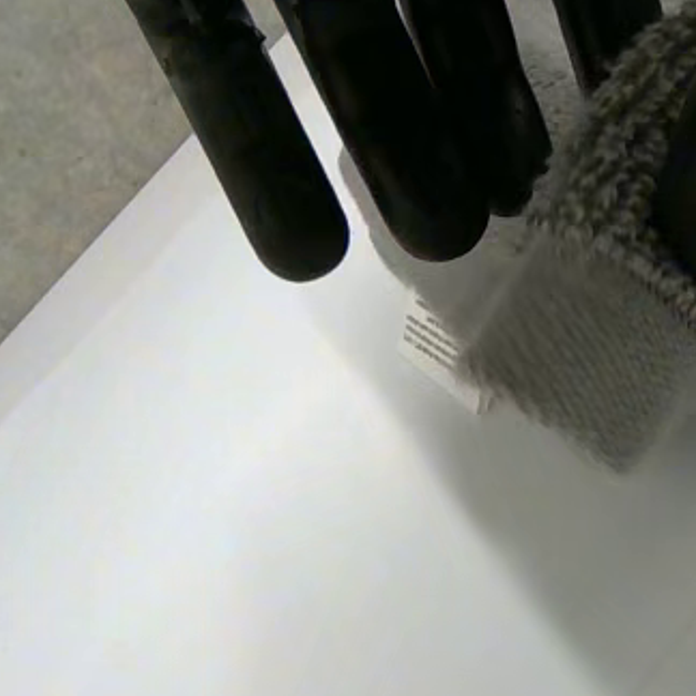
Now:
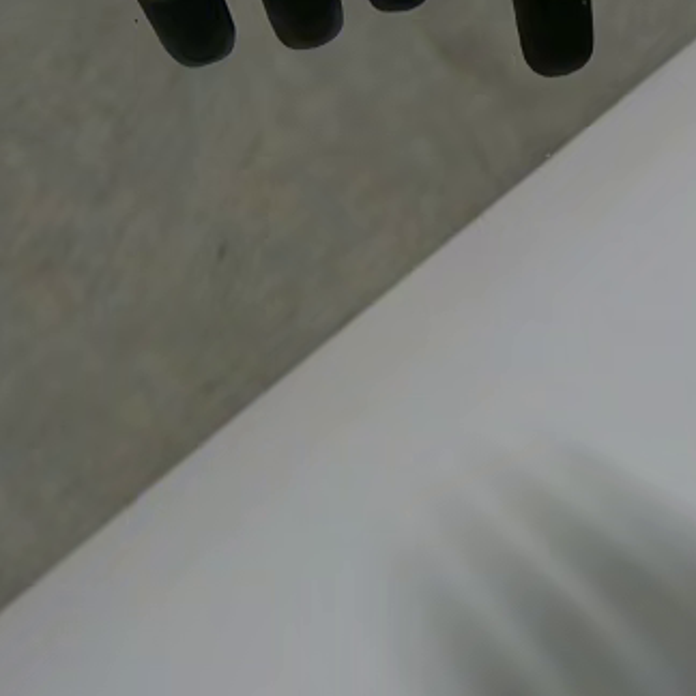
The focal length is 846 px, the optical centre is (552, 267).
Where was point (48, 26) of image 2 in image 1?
out of view
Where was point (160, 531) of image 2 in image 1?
[144, 232]
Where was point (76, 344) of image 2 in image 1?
[10, 54]
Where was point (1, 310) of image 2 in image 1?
out of view
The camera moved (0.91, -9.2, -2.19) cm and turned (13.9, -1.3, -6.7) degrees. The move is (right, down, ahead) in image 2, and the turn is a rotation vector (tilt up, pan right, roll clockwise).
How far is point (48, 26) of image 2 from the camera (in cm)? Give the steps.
In image 1: out of view, so can't triangulate
Estimated depth ~ 53.2 cm
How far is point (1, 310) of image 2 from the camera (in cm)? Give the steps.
In image 1: out of view, so can't triangulate
Estimated depth ~ 54.1 cm
